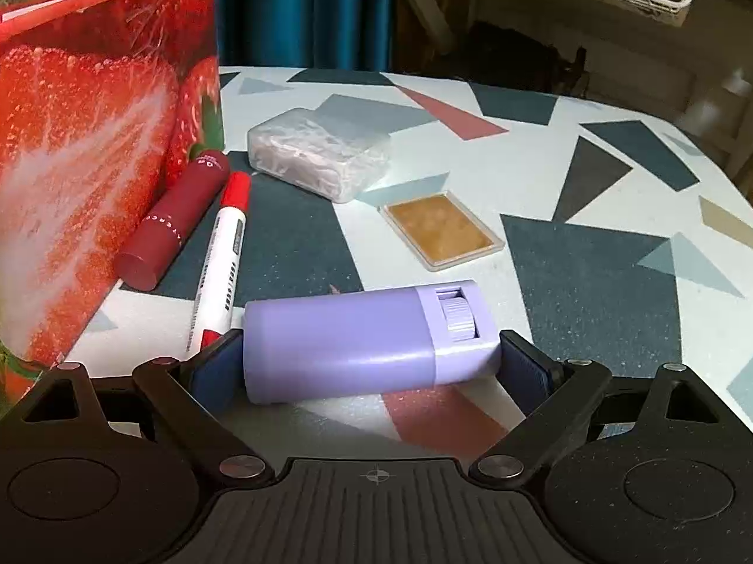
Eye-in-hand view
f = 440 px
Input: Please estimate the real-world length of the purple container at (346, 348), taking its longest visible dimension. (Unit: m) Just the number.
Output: 0.077
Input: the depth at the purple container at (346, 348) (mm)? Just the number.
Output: 126
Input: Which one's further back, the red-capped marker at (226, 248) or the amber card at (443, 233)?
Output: amber card
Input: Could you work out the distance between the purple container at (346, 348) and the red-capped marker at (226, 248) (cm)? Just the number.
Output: 9.3
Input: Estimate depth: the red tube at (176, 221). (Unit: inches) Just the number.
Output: 7.9
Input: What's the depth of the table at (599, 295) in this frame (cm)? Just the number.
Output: 20.3
